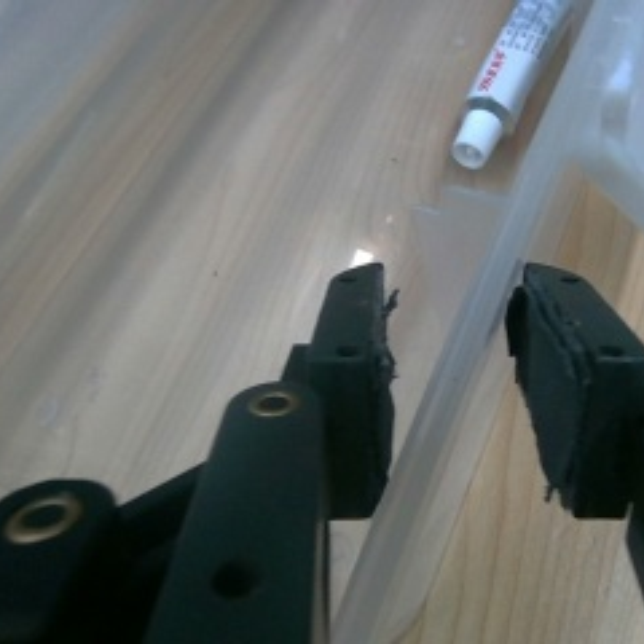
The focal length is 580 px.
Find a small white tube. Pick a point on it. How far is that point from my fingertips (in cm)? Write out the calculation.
Where the fingertips would meet: pixel (462, 332), depth ~ 11.2 cm
Small white tube: pixel (511, 73), depth ~ 20.9 cm
Ahead = object depth - fingertip depth = 20.9 - 11.2 = 9.7 cm
Right of the fingertips ~ 2.6 cm
Down from the fingertips ~ -9.2 cm
Distance = sqrt(ahead**2 + right**2 + down**2) = sqrt(9.7**2 + 2.6**2 + (-9.2)**2) = 13.6 cm
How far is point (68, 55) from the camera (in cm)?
28.8
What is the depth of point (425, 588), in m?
0.165
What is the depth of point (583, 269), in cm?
19.9
